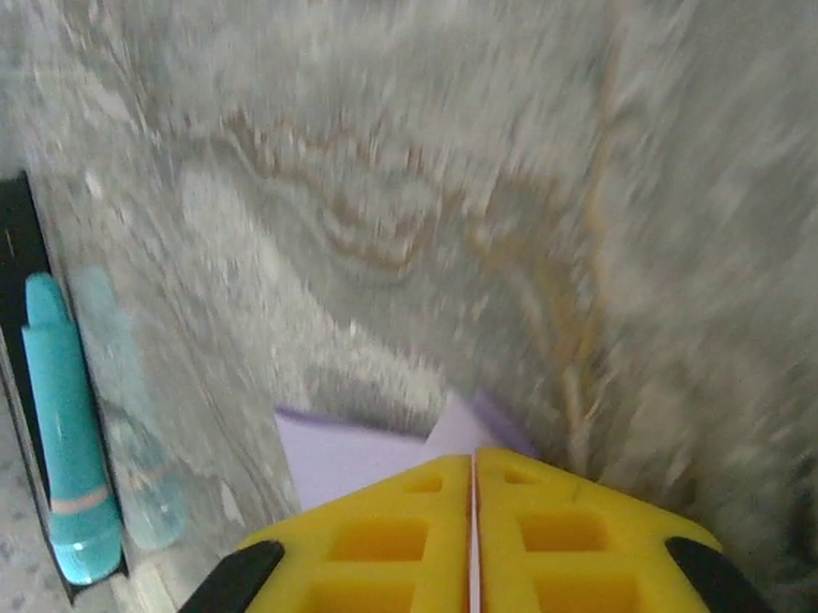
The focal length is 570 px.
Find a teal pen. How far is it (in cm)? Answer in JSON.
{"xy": [63, 453], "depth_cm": 41.6}
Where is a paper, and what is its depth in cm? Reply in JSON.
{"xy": [356, 450], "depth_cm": 13.3}
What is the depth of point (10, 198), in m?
0.45
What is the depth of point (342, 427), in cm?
13.8
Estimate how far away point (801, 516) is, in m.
0.06
